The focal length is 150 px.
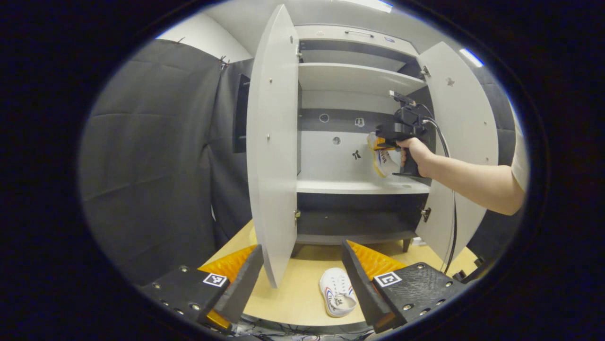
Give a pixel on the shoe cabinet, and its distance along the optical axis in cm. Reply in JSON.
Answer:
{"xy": [352, 78], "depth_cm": 45.4}

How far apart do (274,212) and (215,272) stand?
0.543 ft

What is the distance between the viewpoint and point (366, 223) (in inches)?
21.10

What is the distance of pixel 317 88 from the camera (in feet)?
1.889

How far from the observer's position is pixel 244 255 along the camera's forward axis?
119 millimetres

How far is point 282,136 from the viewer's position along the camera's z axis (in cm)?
27.9

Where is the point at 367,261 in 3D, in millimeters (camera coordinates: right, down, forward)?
(58, 89, 102)

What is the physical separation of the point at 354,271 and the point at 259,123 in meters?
0.204

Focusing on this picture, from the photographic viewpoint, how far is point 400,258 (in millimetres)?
415

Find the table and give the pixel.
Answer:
(293, 293)

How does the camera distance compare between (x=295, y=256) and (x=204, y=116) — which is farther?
(x=204, y=116)

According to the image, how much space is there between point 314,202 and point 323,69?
633 millimetres

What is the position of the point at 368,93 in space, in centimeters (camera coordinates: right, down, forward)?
(30.6, -41.4, 56.8)

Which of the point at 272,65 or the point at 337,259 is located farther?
the point at 337,259

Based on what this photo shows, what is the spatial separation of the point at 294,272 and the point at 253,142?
1.617 feet

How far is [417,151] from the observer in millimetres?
278

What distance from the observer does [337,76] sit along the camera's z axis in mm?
451

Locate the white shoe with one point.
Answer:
[338,297]

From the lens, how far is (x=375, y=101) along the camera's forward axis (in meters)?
0.573

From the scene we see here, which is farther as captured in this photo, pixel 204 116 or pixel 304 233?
pixel 204 116
